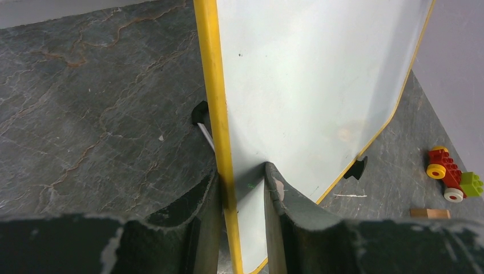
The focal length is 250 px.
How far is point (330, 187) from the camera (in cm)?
27.2
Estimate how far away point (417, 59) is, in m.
0.549
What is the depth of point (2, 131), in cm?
16.2
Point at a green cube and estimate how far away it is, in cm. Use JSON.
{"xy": [471, 185], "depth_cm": 43.5}
